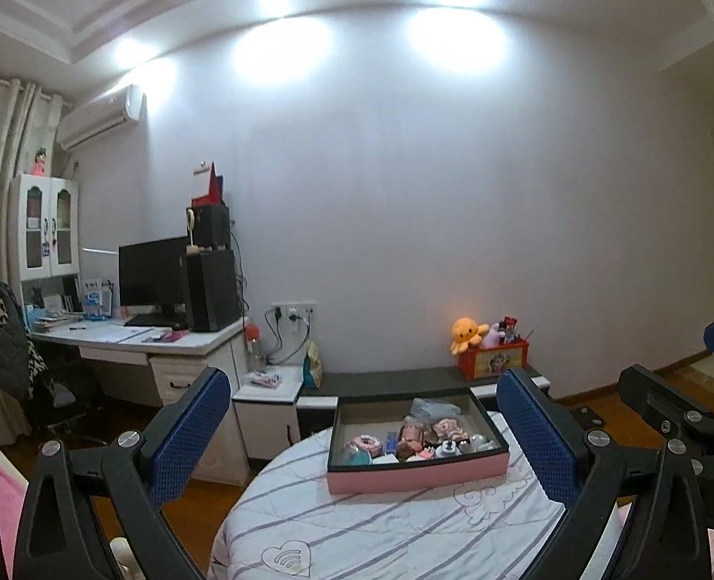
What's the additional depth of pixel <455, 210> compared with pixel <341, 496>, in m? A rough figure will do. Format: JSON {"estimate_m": 1.1}
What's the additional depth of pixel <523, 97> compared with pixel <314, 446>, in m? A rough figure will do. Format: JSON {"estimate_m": 0.9}
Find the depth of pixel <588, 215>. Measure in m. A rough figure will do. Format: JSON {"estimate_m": 1.5}
